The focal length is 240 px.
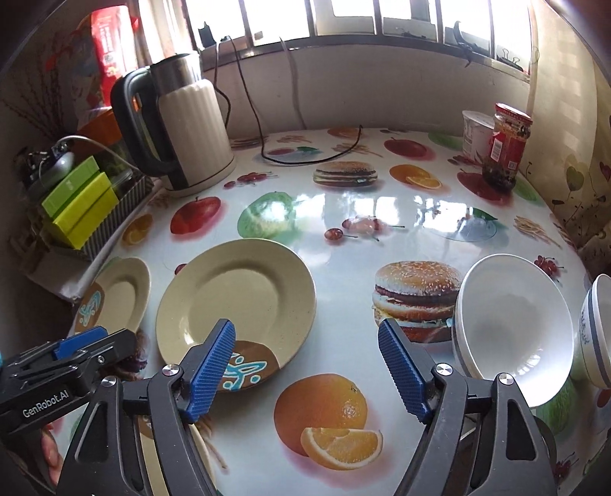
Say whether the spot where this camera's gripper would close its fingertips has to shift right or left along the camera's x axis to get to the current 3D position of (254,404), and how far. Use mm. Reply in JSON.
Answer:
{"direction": "left", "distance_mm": 38}

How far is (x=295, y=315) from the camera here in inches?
6.89

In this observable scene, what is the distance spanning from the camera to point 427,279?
195 mm

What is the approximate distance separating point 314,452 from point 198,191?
384 millimetres

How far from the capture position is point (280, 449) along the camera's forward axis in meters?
0.123

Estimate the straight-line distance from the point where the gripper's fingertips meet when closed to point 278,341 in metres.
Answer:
0.046

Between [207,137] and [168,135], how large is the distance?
0.216 feet

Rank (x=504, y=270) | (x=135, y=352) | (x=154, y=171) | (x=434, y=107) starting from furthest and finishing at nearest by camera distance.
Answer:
(x=434, y=107), (x=154, y=171), (x=135, y=352), (x=504, y=270)

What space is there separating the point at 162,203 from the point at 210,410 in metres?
0.353

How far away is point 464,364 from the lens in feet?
0.322

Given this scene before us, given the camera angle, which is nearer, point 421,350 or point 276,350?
point 421,350

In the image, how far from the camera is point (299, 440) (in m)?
0.127

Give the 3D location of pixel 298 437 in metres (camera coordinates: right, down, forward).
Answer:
(-0.005, 0.123, 0.128)

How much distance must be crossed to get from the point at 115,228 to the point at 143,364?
315mm

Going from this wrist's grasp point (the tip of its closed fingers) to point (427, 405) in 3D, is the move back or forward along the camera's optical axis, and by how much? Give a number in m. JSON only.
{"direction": "back", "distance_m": 0.070}

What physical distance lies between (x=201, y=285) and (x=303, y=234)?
0.390ft

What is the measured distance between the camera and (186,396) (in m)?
0.064

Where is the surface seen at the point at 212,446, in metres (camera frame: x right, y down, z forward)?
(-0.069, 0.141, 0.124)

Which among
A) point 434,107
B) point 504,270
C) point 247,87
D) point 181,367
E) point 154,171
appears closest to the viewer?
point 181,367

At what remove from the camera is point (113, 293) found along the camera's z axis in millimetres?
225

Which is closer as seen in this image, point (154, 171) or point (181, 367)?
point (181, 367)

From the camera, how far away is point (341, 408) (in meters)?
0.139

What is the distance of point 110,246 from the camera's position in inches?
13.00

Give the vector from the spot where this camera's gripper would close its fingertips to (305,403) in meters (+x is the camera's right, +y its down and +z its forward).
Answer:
(-0.001, 0.066, 0.015)

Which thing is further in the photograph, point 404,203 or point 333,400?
point 404,203

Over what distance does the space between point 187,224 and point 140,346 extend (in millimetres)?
178

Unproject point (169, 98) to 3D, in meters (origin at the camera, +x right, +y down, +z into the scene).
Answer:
(-0.194, -0.230, 0.235)
